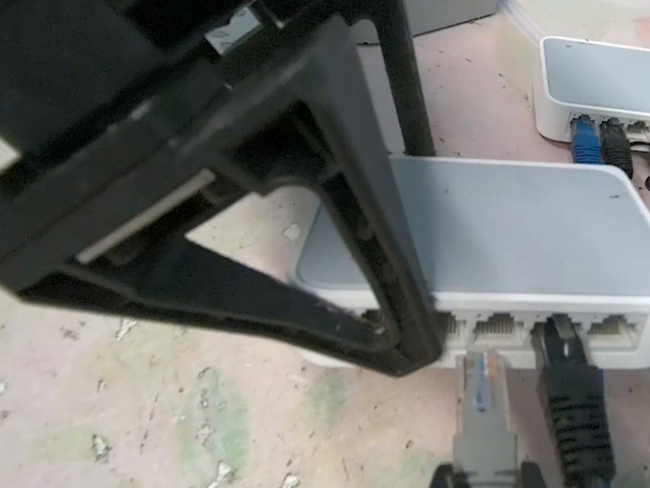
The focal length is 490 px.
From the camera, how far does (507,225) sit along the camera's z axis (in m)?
0.135

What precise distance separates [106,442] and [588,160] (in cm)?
21.3

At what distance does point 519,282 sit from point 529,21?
0.273 metres

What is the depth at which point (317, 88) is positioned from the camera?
7.2cm

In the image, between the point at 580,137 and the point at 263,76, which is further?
the point at 580,137

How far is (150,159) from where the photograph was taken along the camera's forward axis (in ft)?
0.260

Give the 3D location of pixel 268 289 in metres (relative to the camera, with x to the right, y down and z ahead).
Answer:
(-0.010, 0.009, 0.115)

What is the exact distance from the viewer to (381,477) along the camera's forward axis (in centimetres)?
16.6

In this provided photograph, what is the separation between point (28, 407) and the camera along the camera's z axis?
18.5 cm

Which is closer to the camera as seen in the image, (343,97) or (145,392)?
(343,97)

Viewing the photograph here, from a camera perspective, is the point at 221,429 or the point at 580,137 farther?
the point at 580,137

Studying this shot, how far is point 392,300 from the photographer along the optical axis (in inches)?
4.30

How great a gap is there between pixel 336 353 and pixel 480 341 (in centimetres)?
3.5

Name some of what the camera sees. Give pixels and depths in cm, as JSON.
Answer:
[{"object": "black plug", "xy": [565, 355], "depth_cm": 10.8}, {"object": "switch", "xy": [490, 234], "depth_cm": 13.3}]

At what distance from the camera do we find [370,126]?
0.086m

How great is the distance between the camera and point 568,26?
0.320 meters

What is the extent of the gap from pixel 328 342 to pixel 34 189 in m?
0.061

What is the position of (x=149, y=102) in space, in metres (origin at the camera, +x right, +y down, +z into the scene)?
(-0.022, -0.018, 0.077)
